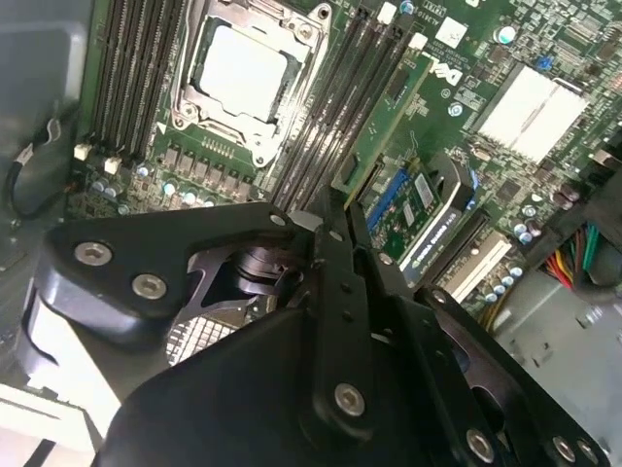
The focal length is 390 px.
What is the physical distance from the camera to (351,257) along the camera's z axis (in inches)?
4.70

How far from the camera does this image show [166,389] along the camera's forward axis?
0.198 ft

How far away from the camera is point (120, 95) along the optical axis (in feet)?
0.770

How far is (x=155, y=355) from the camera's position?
0.241ft

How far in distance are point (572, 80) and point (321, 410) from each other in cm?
23.8

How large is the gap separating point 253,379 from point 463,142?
0.213 m

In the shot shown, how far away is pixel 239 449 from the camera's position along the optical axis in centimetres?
5.7

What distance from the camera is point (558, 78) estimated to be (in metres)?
0.211

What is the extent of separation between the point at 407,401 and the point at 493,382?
0.113 ft

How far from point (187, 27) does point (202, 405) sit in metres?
0.213

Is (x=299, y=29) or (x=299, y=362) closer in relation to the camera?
(x=299, y=362)

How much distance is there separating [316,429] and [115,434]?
0.030 metres

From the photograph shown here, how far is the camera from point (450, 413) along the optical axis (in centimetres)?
7.0

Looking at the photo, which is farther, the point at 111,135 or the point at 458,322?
the point at 111,135

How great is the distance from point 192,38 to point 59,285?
189 mm

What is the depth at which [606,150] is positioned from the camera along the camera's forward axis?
229 mm

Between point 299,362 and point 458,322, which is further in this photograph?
point 458,322

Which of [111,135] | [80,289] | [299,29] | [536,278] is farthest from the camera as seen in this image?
[536,278]

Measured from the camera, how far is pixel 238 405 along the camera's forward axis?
0.063 metres

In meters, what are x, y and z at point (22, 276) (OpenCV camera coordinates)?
(-0.163, 0.026, 0.216)

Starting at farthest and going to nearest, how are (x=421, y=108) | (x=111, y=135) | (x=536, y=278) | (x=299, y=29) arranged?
(x=536, y=278)
(x=111, y=135)
(x=421, y=108)
(x=299, y=29)

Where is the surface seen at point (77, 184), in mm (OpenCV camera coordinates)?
(-166, -33, 272)

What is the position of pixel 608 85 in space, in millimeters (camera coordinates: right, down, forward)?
(167, -81, 213)
